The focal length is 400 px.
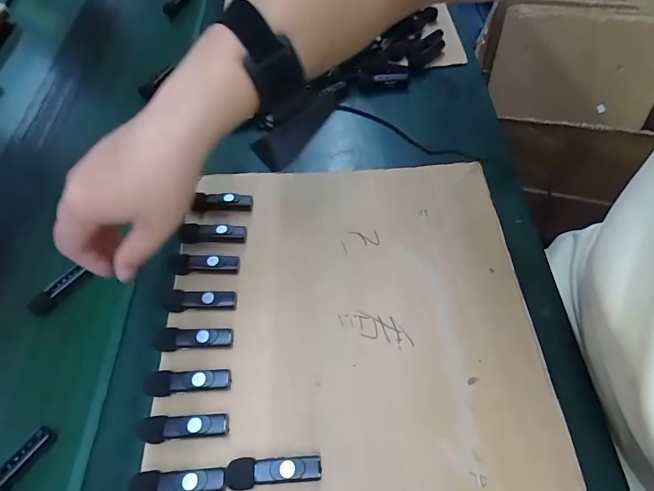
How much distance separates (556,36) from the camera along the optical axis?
0.745 metres

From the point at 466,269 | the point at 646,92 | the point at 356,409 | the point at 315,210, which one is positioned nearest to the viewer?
the point at 356,409

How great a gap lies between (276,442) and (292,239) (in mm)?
176

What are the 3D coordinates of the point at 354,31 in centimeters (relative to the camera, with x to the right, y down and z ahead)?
(2.0, -15.1, 28.5)

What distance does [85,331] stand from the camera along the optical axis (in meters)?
0.383

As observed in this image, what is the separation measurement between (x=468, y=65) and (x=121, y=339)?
0.531m

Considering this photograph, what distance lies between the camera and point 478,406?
300 millimetres

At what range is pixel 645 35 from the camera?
2.316 ft

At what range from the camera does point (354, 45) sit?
295 millimetres

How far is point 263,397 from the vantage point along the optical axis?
0.310m

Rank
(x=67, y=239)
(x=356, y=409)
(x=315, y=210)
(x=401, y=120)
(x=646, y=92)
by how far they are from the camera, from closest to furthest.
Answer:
(x=67, y=239)
(x=356, y=409)
(x=315, y=210)
(x=401, y=120)
(x=646, y=92)

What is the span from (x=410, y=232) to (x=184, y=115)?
0.229 m

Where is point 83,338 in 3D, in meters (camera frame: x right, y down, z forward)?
(-0.231, 0.088, 0.382)

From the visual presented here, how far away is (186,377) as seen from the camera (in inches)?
12.24

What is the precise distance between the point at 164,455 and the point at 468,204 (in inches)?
13.13

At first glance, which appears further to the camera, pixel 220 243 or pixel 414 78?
pixel 414 78

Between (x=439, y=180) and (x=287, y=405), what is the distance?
0.258 m

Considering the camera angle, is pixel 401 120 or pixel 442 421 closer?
pixel 442 421

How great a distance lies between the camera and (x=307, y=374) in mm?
319

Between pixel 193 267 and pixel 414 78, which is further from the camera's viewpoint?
pixel 414 78

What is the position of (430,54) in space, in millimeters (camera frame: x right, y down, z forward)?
(141, -260, 547)

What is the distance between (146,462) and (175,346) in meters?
0.083

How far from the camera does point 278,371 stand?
0.320 meters
